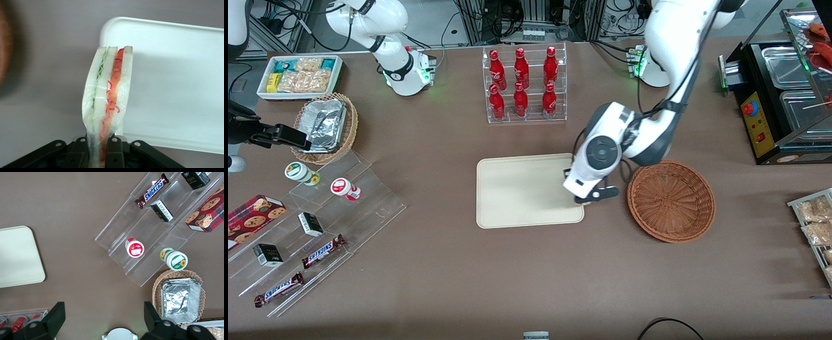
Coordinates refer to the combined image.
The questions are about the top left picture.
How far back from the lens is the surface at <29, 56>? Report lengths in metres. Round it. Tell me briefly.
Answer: The distance between the lens and the surface at <29, 56> is 0.27 m.
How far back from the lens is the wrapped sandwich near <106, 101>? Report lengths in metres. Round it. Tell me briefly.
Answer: The distance between the lens and the wrapped sandwich near <106, 101> is 0.13 m.
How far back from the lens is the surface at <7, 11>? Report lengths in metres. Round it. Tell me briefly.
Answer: The distance between the lens and the surface at <7, 11> is 0.23 m.
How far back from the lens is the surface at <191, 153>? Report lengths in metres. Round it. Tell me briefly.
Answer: The distance between the lens and the surface at <191, 153> is 0.34 m.
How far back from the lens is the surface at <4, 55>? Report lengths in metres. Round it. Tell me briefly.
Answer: The distance between the lens and the surface at <4, 55> is 0.23 m.
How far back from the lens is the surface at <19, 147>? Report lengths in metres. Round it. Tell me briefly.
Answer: The distance between the lens and the surface at <19, 147> is 0.37 m.
